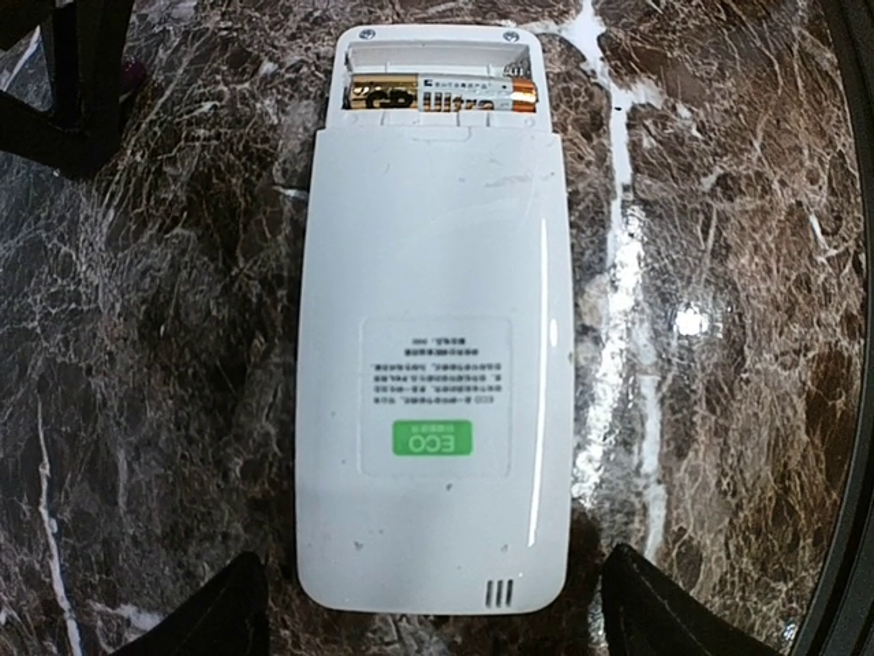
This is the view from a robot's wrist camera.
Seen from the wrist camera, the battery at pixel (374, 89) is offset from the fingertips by 0.6 in to the left.
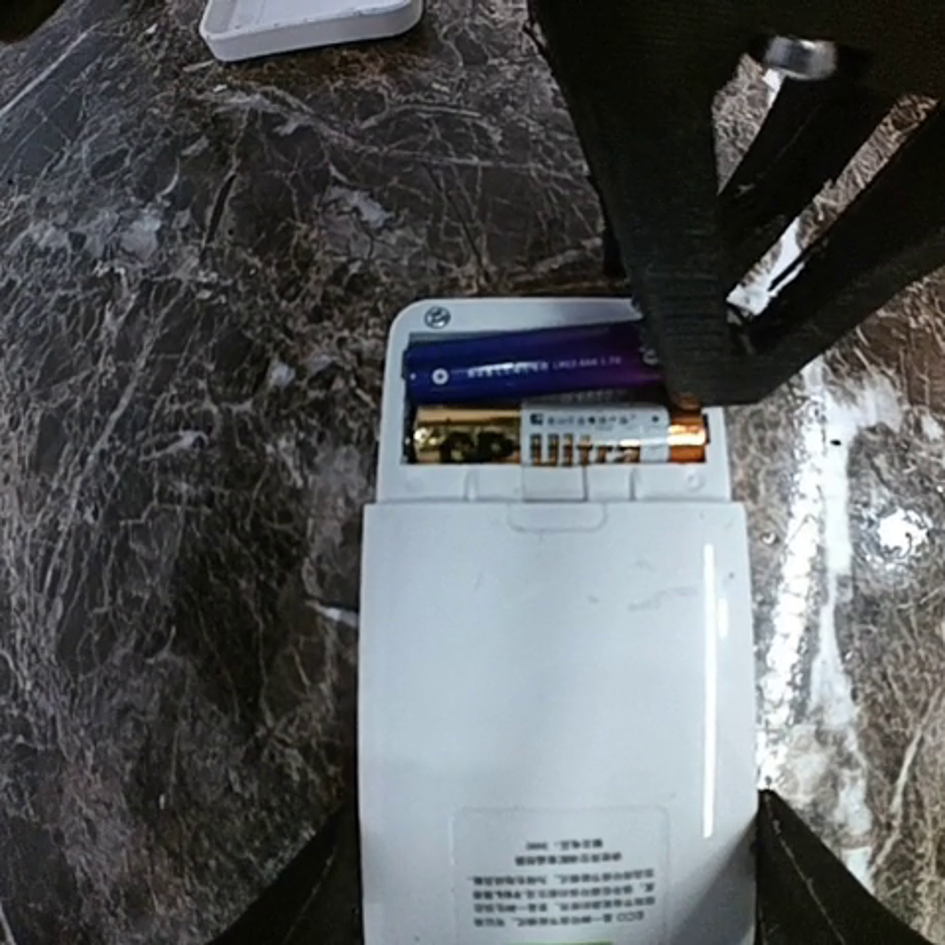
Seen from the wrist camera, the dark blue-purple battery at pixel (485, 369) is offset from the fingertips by 0.4 in to the left.
